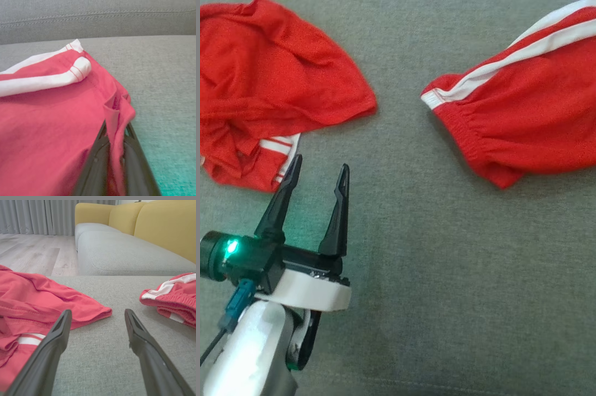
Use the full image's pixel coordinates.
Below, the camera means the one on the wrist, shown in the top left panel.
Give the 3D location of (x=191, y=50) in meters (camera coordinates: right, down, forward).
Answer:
(0.107, -0.055, 0.145)

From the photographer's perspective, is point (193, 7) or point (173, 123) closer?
point (173, 123)

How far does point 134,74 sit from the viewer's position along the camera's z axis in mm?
133

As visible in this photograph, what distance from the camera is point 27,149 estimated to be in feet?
0.312

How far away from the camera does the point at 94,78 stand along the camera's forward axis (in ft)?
0.420

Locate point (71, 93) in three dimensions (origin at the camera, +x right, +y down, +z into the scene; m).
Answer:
(-0.023, -0.004, 0.125)

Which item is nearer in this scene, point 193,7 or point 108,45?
point 108,45

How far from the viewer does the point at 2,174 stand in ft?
0.282

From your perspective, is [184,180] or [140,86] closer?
[184,180]

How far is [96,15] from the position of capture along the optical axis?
0.941ft

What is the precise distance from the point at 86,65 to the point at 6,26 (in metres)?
0.291

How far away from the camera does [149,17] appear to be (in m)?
0.277

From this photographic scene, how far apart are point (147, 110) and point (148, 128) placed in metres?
0.015

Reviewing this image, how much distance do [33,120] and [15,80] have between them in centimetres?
3.7

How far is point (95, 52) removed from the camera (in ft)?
0.533

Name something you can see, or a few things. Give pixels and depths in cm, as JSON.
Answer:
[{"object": "garment", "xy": [21, 122], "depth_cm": 10.3}]

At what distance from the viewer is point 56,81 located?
119mm

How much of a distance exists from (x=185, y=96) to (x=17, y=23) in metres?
0.353
